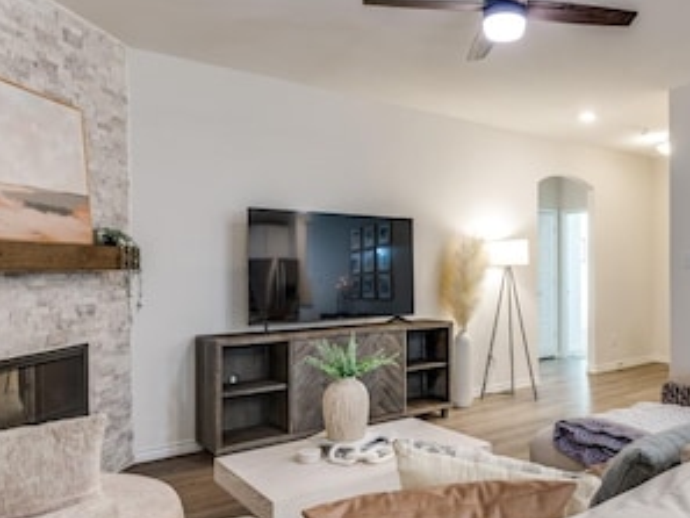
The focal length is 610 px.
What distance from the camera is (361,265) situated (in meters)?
4.74

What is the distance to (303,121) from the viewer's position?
15.3ft

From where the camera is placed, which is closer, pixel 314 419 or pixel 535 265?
pixel 314 419

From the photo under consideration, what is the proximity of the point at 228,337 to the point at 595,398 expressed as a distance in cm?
331

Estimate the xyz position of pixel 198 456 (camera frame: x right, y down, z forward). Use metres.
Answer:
(-0.91, 1.28, 4.12)

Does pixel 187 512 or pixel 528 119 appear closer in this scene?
pixel 187 512

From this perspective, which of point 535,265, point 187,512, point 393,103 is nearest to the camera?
point 187,512

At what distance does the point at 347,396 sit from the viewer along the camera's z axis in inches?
106

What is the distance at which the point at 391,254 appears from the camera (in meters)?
4.86

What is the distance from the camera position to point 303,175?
184 inches

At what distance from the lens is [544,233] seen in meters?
7.44

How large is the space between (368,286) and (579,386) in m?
2.59

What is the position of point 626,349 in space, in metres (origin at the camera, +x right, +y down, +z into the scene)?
(3.32, 1.07, 6.71)

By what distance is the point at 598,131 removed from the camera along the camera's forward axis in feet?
18.6

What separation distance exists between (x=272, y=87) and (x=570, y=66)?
210 cm

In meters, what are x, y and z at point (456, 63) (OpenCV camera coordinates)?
(0.76, -1.28, 3.94)

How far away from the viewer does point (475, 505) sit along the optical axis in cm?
110

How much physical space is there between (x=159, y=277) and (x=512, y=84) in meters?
2.77

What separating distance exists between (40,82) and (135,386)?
1839mm

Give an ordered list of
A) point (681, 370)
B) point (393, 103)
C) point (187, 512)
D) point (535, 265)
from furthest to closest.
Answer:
point (535, 265) → point (393, 103) → point (681, 370) → point (187, 512)

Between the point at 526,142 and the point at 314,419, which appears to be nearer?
the point at 314,419

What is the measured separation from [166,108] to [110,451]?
214 cm

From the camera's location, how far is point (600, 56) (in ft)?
12.0
